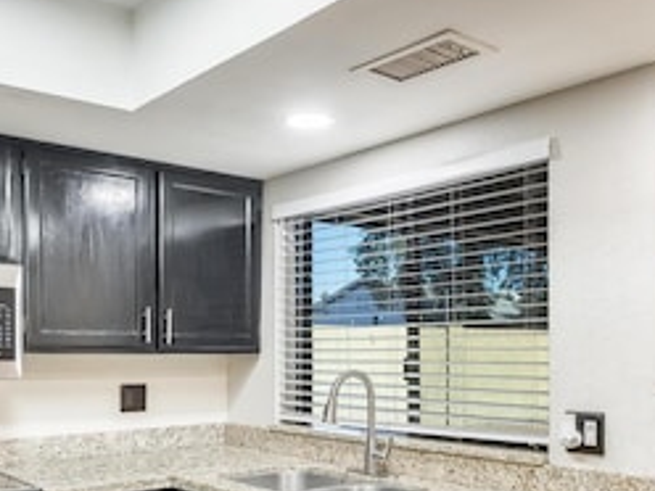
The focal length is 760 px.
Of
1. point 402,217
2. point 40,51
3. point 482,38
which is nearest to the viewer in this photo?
point 482,38

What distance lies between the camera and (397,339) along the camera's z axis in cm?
293

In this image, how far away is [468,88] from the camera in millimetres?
2392

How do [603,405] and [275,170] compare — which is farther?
[275,170]

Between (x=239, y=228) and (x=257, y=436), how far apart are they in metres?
0.96

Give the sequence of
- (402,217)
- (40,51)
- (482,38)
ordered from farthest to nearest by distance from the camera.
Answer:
(402,217), (40,51), (482,38)

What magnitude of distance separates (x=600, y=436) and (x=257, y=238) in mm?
1908

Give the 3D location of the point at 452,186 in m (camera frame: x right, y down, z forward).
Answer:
(0.45, -0.20, 2.76)

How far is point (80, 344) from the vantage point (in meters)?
2.96

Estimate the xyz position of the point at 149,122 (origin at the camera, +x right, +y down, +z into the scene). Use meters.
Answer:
(-0.62, -0.41, 2.74)

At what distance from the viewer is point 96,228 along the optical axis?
308 centimetres

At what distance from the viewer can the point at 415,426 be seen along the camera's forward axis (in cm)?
280

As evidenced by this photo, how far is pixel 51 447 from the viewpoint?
309 cm

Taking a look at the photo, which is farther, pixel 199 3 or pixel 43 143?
pixel 43 143

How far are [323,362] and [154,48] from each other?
1.44 metres

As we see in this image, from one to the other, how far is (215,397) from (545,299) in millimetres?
1852

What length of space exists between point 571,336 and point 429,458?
0.70 meters

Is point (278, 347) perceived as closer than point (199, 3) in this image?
No

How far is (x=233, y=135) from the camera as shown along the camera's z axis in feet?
9.50

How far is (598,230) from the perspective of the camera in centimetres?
227

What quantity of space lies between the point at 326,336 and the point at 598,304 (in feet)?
4.32

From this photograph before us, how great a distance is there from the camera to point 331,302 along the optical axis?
3.26 m

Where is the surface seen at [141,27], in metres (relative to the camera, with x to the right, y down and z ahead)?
(-0.60, -0.68, 2.58)
